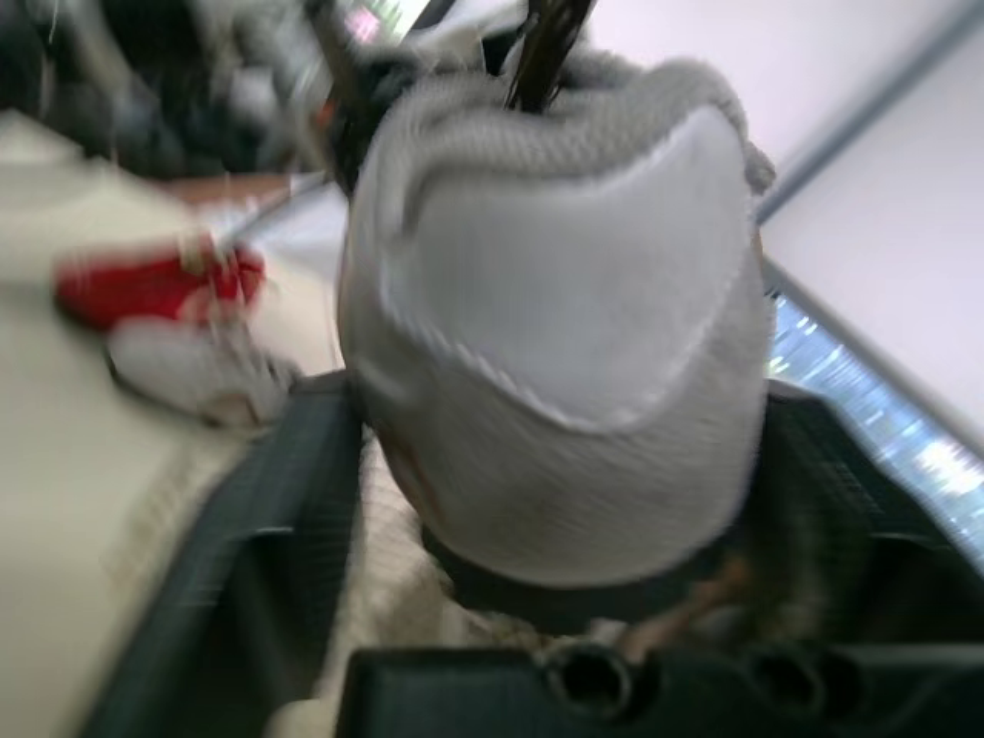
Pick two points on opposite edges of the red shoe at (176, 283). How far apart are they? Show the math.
True size ≈ 16.1 cm
Endpoints: (57, 304), (263, 269)
Size in the image = sqrt((263 - 57)^2 + (304 - 269)^2) = 209 px
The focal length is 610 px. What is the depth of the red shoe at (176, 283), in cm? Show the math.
Depth = focal length * true size / size in the image = 610 * 16.1 / 209 = 47.0 cm
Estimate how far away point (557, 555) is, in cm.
7.7
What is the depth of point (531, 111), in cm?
7.4
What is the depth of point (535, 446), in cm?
6.7
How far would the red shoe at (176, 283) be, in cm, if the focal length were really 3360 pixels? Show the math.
Depth = focal length * true size / size in the image = 3360 * 16.1 / 209 = 258.8 cm
